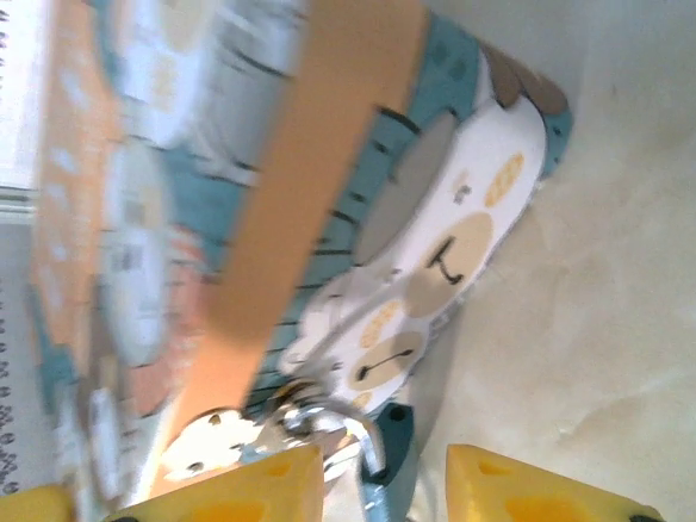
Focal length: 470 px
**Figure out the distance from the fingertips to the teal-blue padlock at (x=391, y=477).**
0.9in.

